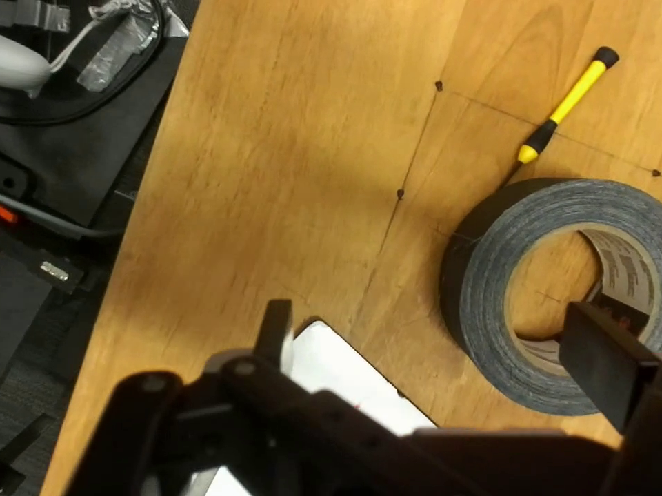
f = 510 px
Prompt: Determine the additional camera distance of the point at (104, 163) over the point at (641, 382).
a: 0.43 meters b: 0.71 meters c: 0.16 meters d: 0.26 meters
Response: d

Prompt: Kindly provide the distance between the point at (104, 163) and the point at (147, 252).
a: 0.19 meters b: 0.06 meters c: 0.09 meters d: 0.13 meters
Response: d

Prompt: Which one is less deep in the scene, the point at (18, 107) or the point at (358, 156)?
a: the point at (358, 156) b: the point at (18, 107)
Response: a

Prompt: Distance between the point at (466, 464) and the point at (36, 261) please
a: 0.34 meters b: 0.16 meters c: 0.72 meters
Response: a

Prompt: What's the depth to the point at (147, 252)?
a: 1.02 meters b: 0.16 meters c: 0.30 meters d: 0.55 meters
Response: c

